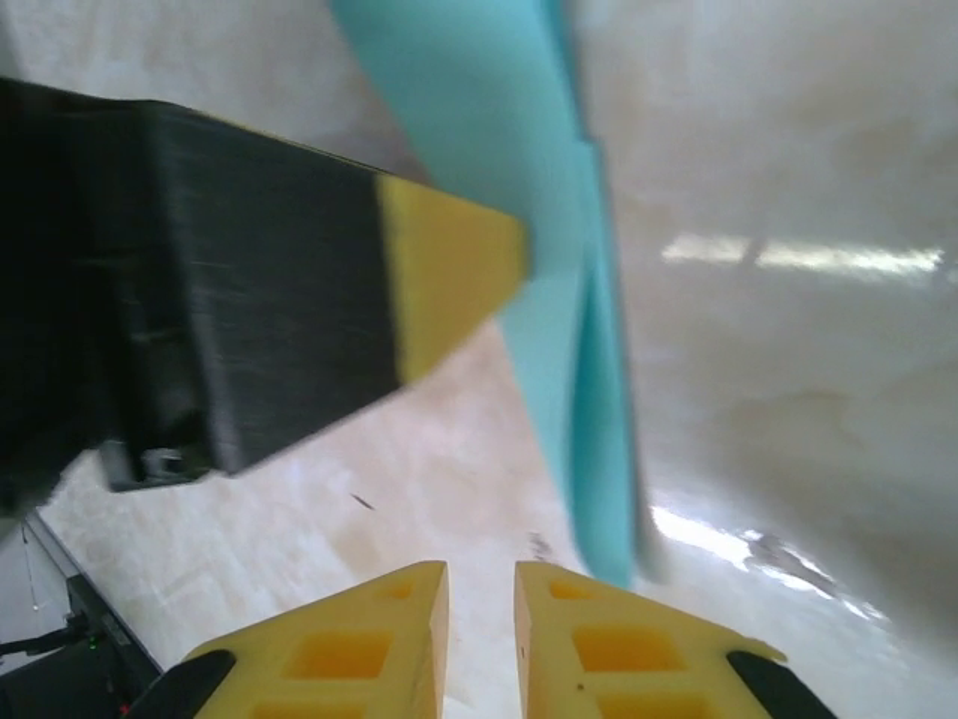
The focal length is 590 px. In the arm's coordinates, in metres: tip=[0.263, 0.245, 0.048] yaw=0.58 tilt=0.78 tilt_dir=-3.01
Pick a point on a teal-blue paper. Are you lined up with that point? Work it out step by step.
Teal-blue paper: at (473, 75)
Going straight down, the gripper lands at: (608, 514)
Gap right in the image ≈ -0.033 m
Gap up in the image ≈ 0.093 m
Image right, in the arm's axes = (cos(yaw), sin(yaw)) = (cos(0.58), sin(0.58)) = (0.836, 0.548)
Image up, in the arm's axes = (-sin(yaw), cos(yaw)) = (-0.548, 0.836)
Move = gap right · image right + gap up · image up = -0.033 · (0.836, 0.548) + 0.093 · (-0.548, 0.836) = (-0.079, 0.060) m
New position = tip + move = (0.263, 0.245) + (-0.079, 0.060) = (0.184, 0.305) m
Distance to move = √((-0.079)² + 0.060²) = 0.099 m
Lined up (within 0.02 m)? 0.099 ≥ 0.02, so no
